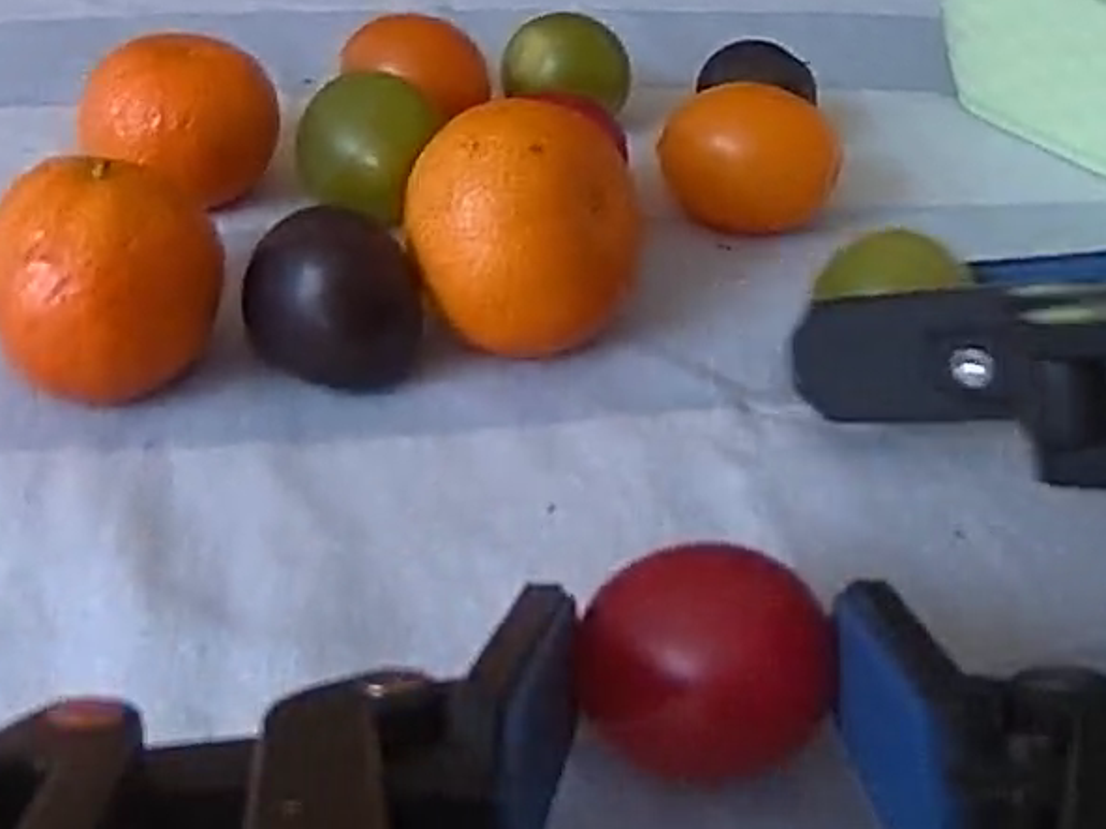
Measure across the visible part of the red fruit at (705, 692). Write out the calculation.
Physical size: about 2.6 cm
Edges: (705, 543), (705, 786)
Size in the image = 786 - 543 = 243 px
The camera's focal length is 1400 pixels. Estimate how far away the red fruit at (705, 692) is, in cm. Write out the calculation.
Depth = focal length * physical size / size in the image = 1400 * 2.6 / 243 = 15.0 cm
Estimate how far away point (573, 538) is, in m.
0.196
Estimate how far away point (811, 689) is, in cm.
14.2
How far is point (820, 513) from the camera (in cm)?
20.8
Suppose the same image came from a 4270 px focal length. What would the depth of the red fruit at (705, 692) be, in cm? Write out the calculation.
Depth = focal length * physical size / size in the image = 4270 * 2.6 / 243 = 45.7 cm
